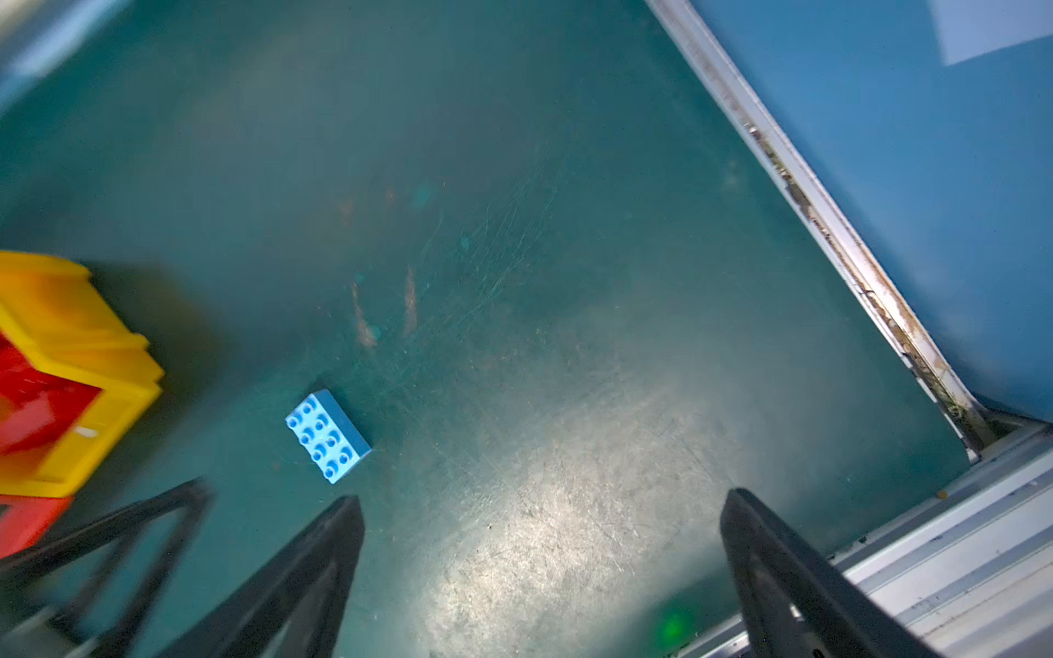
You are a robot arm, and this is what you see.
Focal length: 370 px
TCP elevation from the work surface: 20.1 centimetres
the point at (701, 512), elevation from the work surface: 0.0 centimetres
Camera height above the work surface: 29.6 centimetres
